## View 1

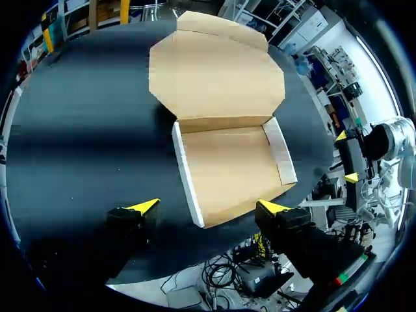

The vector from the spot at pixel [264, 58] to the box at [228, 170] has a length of 22 centimetres.
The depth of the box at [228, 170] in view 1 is 22 centimetres.
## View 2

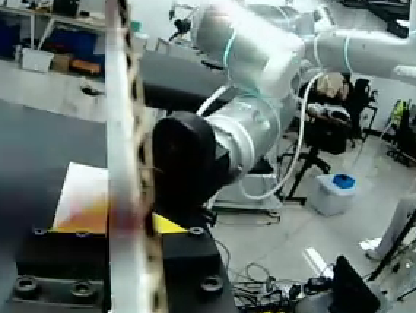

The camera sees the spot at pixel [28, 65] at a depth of 327 centimetres.
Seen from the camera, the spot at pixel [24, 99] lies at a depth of 246 centimetres.
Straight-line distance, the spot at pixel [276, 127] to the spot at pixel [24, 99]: 274 centimetres.
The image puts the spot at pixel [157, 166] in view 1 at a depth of 19 centimetres.
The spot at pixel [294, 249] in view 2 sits 189 centimetres from the camera.
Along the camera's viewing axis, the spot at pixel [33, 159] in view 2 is 44 centimetres out.
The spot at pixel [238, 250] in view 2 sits 171 centimetres from the camera.
